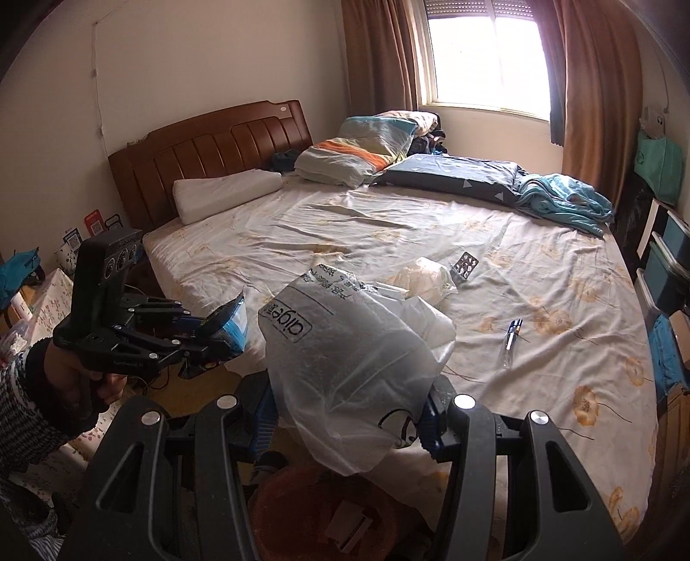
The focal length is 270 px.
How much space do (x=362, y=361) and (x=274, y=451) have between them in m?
0.900

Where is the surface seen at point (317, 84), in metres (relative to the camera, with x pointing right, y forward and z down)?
(-0.217, 1.882, -1.829)

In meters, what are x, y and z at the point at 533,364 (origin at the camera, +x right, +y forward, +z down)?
(0.311, 0.335, 0.125)

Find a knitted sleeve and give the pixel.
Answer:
[17,414]

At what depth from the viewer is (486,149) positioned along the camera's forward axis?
5.631ft

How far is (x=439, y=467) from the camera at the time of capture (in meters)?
0.257

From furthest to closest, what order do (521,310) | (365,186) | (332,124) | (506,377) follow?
(332,124), (365,186), (521,310), (506,377)

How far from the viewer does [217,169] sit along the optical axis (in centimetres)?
142.8

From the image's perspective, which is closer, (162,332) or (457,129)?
(162,332)

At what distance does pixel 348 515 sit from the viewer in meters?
0.524

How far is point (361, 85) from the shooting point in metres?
1.993

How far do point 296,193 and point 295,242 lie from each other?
58.9 cm

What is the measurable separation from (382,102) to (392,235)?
6.510 feet

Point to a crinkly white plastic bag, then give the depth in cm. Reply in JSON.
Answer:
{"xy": [345, 358], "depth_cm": 9.0}

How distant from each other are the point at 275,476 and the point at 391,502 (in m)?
0.268

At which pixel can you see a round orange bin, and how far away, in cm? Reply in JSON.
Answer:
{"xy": [302, 505], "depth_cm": 44.7}

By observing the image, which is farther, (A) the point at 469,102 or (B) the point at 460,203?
(A) the point at 469,102

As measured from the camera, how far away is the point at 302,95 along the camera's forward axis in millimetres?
1826

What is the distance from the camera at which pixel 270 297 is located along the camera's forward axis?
0.597 metres

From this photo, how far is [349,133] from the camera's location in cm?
153.0
